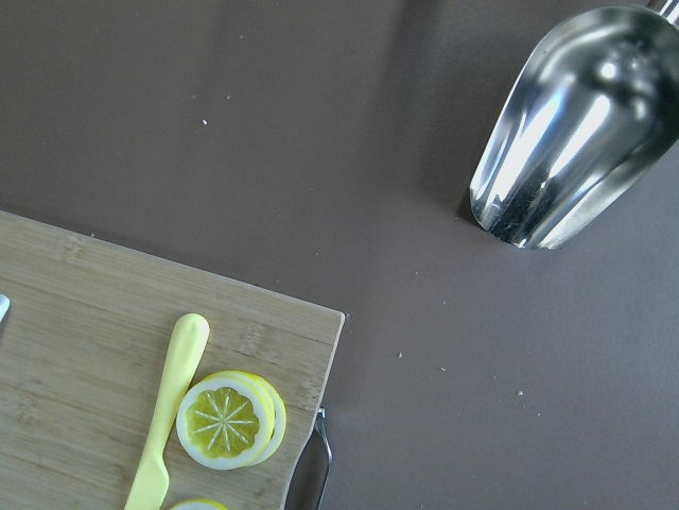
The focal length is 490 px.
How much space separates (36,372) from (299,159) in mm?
225

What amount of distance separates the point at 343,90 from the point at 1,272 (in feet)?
0.851

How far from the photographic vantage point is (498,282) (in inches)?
12.64

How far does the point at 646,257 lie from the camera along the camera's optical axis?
1.032 feet

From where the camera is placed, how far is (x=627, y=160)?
0.288 meters

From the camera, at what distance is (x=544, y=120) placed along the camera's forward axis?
29.5 centimetres

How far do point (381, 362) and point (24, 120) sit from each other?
0.302m

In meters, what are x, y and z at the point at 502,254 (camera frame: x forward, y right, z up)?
(0.321, 0.106, -0.001)

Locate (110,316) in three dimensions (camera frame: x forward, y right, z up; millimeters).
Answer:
(322, -151, -41)

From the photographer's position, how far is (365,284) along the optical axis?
0.327 m

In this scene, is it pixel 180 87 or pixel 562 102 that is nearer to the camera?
pixel 562 102

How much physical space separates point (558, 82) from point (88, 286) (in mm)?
323

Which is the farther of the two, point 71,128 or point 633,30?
point 71,128

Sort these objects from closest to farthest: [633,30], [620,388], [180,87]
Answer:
[633,30] < [620,388] < [180,87]

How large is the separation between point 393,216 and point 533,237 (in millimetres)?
89

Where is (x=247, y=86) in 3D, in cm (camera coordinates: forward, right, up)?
(33.5, -6.4, 11.4)

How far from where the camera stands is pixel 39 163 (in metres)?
0.345

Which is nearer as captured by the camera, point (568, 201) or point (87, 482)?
point (568, 201)

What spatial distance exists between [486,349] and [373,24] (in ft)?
0.748

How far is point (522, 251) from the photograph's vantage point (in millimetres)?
321

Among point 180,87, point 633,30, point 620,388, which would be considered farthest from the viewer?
point 180,87

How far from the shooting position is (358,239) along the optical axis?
32.8cm

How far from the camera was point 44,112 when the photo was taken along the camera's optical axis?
1.134 feet
